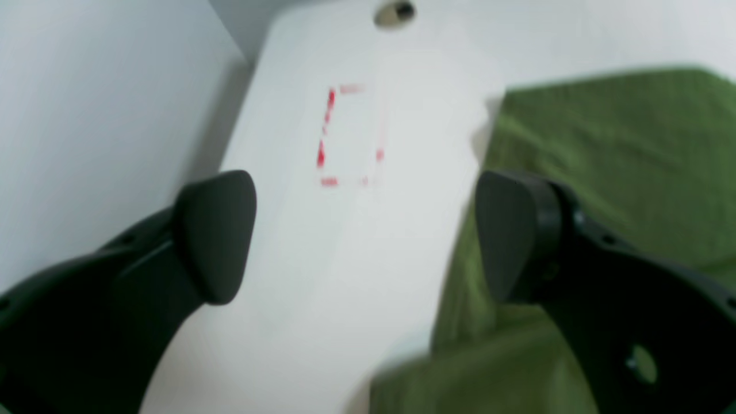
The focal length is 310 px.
Prompt: Where along the depth axis is the spot at (502, 249), counting from the camera? A rough figure will do.
Response: approximately 84 mm

Prompt: From the viewpoint of this shot, is the spot at (493, 32) under 180 mm away? (yes/no)
Response: no

Prompt: What's the camera's distance to the spot at (303, 286)? A rough figure will do.
Response: approximately 312 mm

Prompt: How far into the scene is the spot at (509, 386), counting from the camera? A rough figure will do.
Response: approximately 230 mm

Prompt: Is the spot at (167, 229) less than 100 mm out from the lens? (yes/no)
Response: yes

Prompt: Looking at this photo, what's the depth of the spot at (435, 146)? A rough figure will do.
Response: approximately 354 mm

Prompt: What's the spatial distance between the spot at (729, 58) and the spot at (435, 146)? A rough figure will do.
Response: approximately 310 mm

